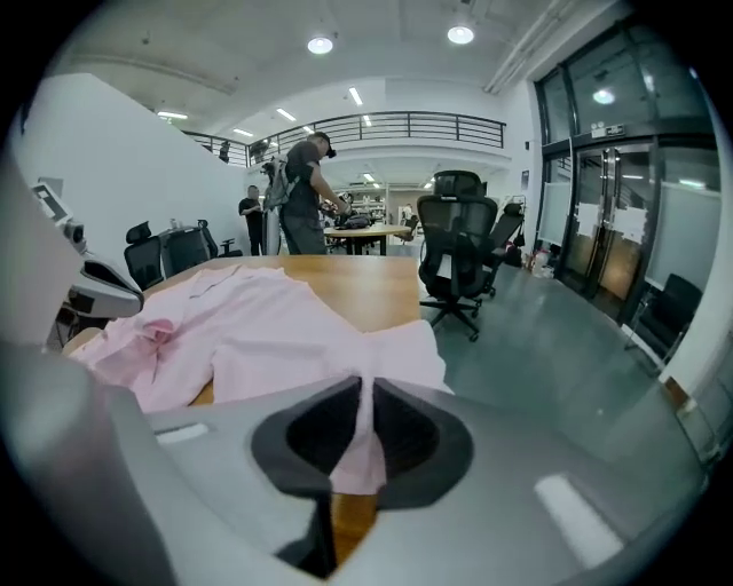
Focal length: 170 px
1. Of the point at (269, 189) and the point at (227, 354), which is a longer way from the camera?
the point at (269, 189)
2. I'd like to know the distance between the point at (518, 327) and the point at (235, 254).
4.25 meters
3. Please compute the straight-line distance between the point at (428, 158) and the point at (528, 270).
3.64 meters
